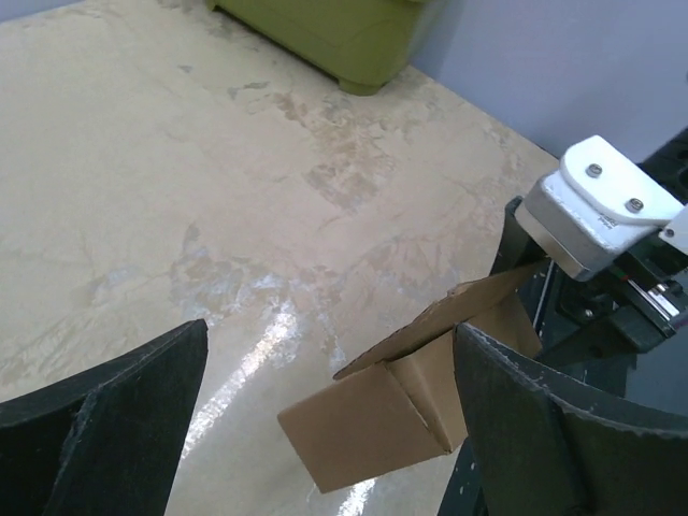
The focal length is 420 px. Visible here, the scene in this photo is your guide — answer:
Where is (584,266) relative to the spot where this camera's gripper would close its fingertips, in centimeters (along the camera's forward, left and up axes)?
(1.3, -9.8, 2.3)

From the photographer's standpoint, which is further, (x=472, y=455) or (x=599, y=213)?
(x=472, y=455)

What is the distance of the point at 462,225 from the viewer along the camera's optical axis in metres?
0.554

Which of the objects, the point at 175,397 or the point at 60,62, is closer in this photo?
the point at 175,397

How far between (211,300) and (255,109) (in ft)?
0.953

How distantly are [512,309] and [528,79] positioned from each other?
0.573m

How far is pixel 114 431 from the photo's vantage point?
0.089 metres

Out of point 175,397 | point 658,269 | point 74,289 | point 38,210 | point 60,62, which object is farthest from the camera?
point 60,62

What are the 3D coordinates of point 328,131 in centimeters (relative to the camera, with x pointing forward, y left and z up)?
(57.5, 3.1, 17.8)

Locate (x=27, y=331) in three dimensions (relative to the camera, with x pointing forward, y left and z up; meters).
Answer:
(0.325, 0.254, -0.055)

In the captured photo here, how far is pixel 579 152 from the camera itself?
168mm

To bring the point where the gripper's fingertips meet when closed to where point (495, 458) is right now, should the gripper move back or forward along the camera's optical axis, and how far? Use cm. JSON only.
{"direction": "back", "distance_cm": 4.4}

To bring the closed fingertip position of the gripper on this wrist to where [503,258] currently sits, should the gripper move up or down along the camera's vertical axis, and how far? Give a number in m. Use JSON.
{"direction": "up", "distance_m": 0.026}

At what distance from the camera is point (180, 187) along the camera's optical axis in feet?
1.464

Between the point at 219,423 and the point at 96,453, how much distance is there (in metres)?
0.270

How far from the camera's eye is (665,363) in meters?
0.518

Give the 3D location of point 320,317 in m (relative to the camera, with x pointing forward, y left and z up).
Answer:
(0.412, 0.030, -0.055)

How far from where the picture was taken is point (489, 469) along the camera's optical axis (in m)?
0.108

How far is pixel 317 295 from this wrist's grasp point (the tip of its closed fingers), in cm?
27.9

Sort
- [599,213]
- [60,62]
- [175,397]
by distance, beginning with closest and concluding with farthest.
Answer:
[175,397] → [599,213] → [60,62]

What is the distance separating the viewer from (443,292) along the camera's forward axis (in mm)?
479

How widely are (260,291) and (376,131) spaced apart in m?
0.322

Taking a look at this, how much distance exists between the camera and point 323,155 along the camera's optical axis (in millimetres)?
544

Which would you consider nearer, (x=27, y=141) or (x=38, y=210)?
(x=38, y=210)

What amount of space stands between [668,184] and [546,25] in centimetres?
58.3

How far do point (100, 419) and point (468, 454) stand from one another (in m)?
0.376

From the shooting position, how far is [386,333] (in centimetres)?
42.6
